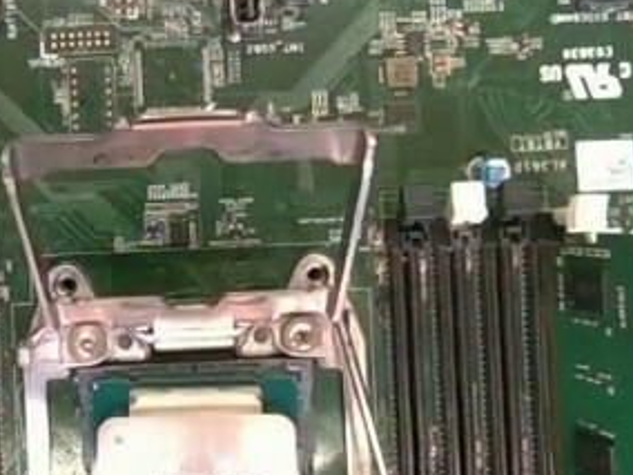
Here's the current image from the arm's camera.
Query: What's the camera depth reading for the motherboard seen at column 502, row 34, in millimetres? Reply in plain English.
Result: Approximately 207 mm.
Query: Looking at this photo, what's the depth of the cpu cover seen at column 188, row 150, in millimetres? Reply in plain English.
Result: Looks like 196 mm.
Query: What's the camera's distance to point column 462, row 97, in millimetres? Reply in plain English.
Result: That's 205 mm.
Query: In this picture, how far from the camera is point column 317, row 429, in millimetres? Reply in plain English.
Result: 200 mm or so.
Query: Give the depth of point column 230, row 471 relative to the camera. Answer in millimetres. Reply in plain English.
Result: 188 mm.
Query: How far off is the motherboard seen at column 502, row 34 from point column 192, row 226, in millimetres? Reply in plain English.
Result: Close to 82 mm.
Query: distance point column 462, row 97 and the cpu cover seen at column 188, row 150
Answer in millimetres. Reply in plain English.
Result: ~63 mm
